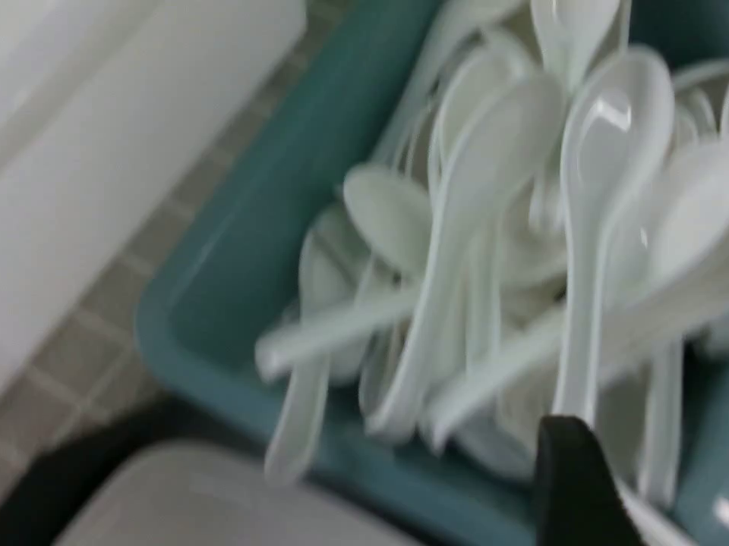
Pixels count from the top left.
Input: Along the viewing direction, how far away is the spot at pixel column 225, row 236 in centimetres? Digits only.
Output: 26.5
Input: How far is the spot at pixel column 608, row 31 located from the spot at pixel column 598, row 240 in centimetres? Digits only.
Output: 10.2
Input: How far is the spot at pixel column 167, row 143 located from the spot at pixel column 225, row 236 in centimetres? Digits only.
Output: 8.6
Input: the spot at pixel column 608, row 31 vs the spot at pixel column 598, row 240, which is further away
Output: spot at pixel column 608, row 31
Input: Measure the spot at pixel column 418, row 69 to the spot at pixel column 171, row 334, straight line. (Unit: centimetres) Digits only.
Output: 15.5
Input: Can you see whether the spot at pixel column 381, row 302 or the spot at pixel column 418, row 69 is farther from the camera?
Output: spot at pixel column 418, row 69
